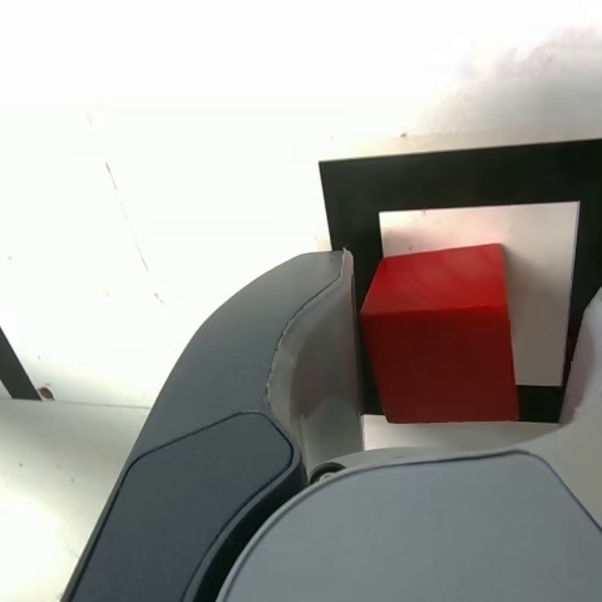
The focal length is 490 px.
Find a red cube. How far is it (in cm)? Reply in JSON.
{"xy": [434, 312], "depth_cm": 12.5}
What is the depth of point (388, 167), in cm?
15.4
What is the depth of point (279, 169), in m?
0.16
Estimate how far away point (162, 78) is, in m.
0.16
